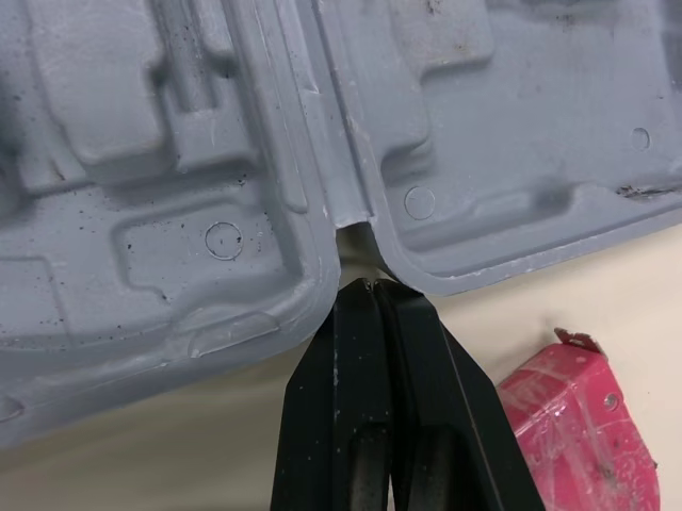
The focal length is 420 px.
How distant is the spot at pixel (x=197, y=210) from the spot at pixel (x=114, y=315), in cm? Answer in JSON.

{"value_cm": 2.8}

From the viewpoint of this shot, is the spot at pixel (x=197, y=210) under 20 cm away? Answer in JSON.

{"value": true}

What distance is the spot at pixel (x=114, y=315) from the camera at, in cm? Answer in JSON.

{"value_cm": 8.7}

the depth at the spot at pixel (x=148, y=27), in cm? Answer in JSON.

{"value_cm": 7.7}

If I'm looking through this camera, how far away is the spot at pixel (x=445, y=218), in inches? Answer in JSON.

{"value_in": 4.0}

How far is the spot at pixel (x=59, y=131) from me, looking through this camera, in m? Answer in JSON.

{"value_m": 0.076}

